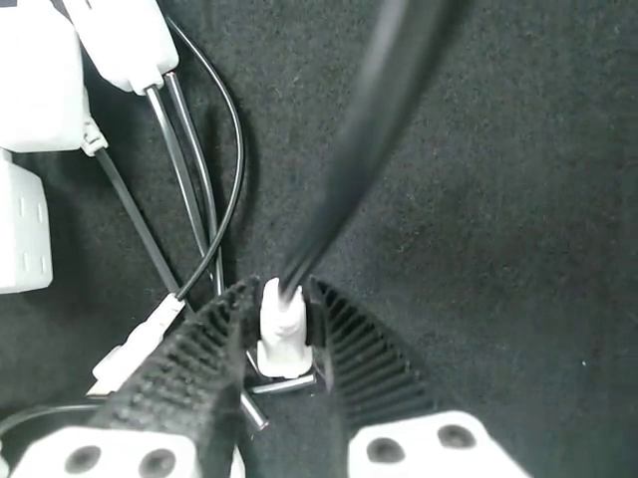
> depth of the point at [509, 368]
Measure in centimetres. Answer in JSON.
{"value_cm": 16.9}
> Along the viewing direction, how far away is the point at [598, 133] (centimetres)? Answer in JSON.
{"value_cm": 16.7}
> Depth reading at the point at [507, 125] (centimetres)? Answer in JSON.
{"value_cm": 17.1}
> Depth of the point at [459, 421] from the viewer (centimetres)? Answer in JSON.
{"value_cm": 8.0}
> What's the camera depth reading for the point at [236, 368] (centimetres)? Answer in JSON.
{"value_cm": 9.8}
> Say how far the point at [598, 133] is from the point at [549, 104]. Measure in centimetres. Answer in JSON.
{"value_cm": 2.1}
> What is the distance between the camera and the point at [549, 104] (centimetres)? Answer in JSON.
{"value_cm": 17.0}
